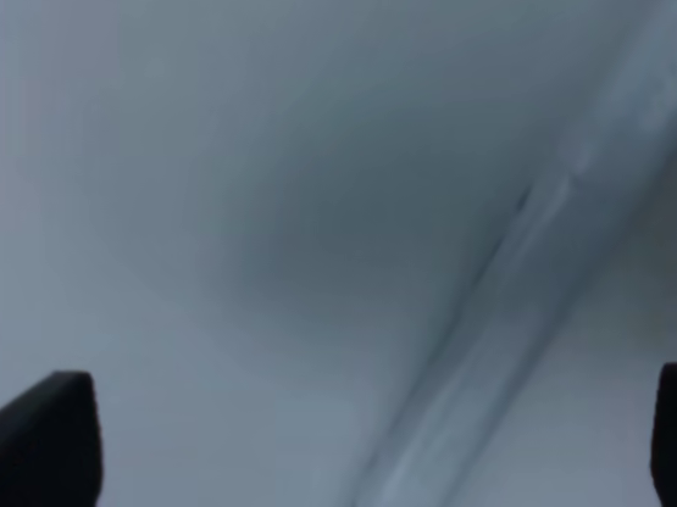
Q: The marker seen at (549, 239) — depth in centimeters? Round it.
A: ~13 centimetres
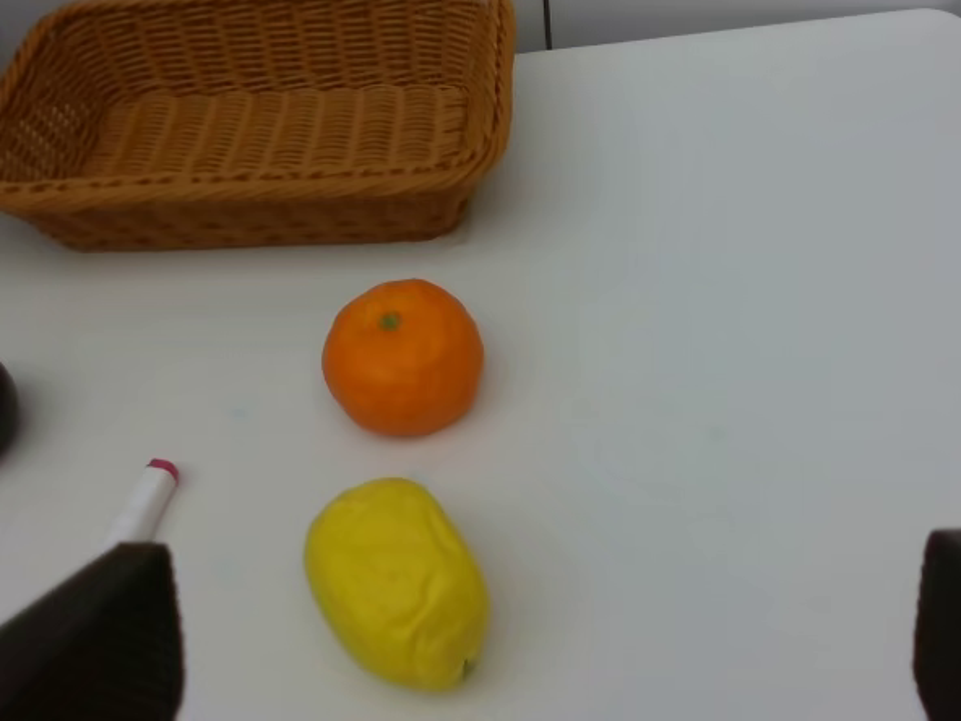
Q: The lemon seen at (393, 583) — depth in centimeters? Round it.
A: ~35 centimetres
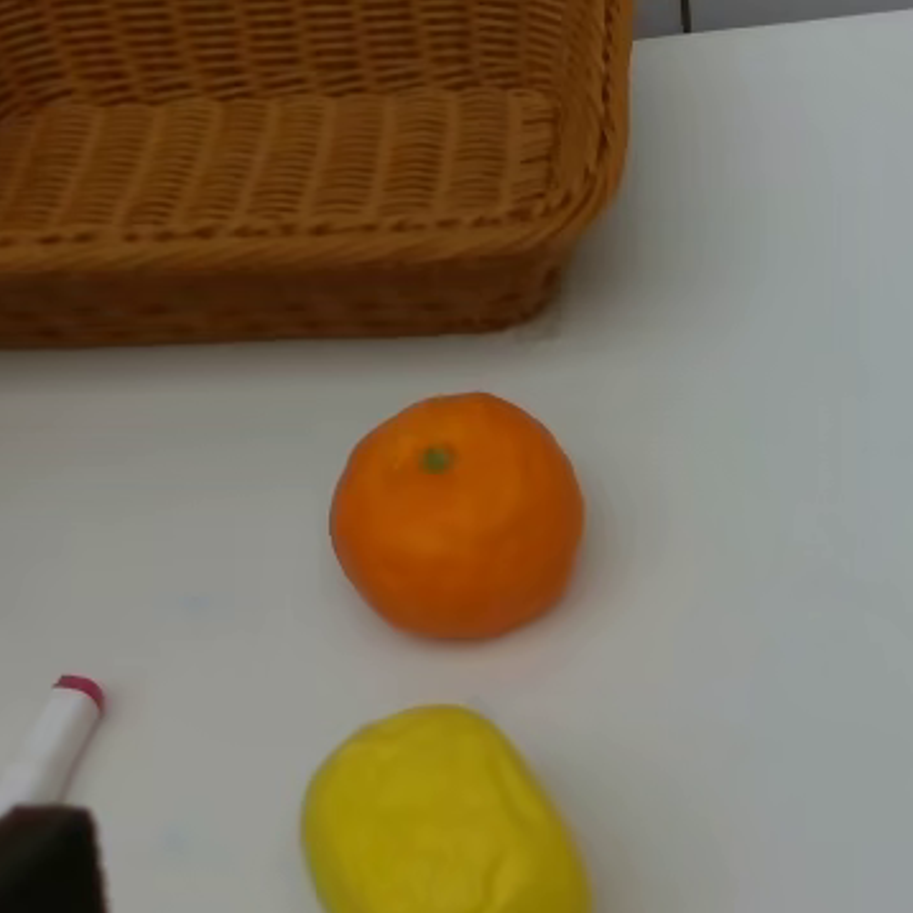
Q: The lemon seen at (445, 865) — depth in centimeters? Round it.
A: ~35 centimetres
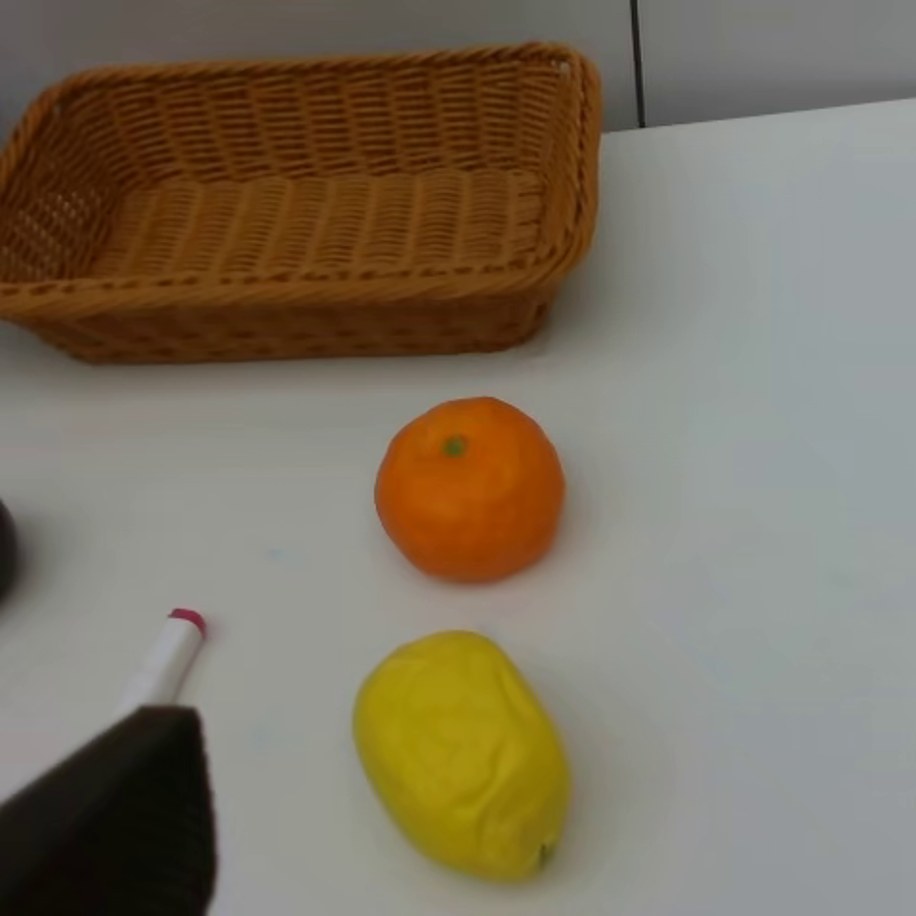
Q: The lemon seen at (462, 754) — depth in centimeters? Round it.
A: ~35 centimetres
